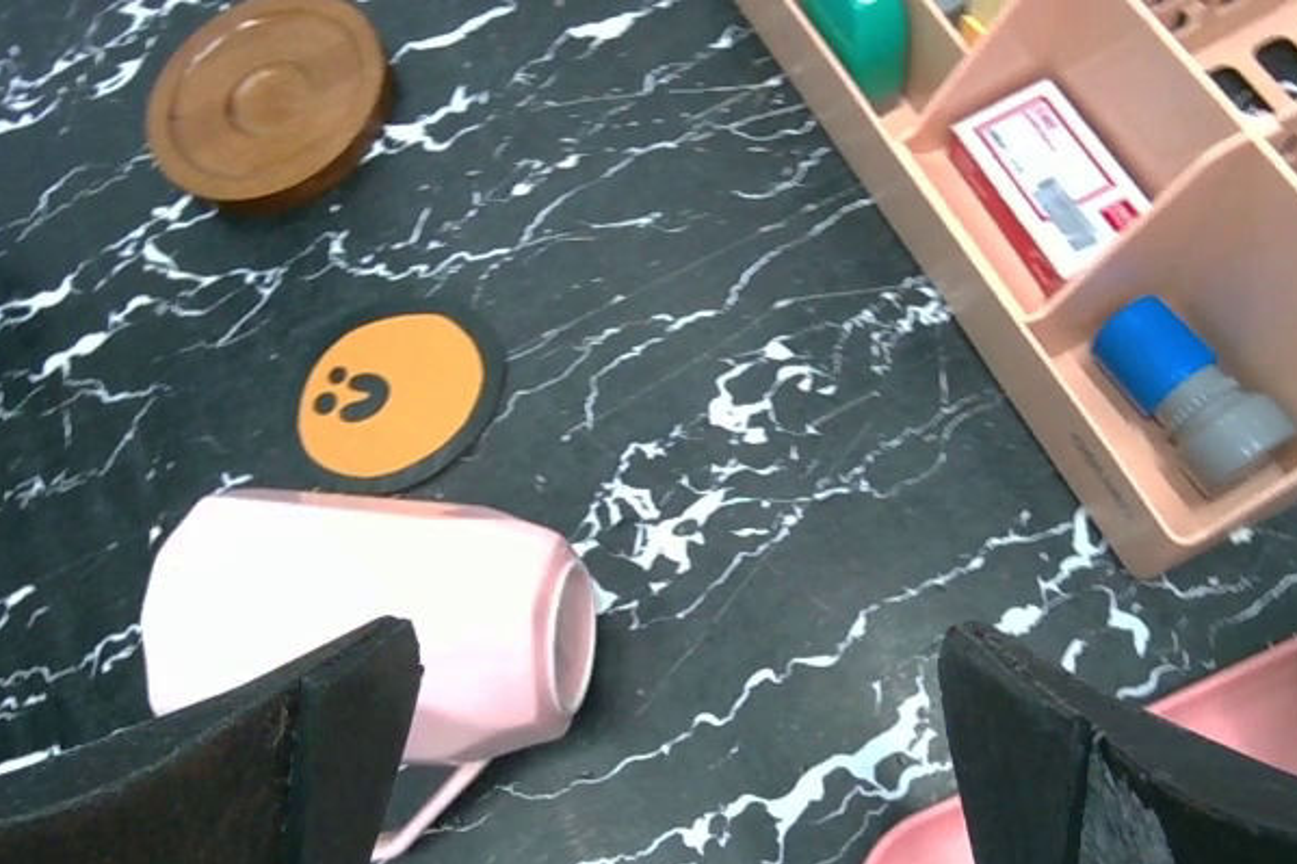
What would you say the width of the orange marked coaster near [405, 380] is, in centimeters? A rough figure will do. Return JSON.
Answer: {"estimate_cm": 8}
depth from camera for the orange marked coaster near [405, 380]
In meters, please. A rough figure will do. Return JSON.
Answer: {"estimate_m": 0.36}
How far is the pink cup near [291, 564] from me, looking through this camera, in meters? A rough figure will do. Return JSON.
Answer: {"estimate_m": 0.26}
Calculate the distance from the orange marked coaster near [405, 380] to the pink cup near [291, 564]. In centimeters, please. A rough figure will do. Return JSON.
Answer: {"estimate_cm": 12}
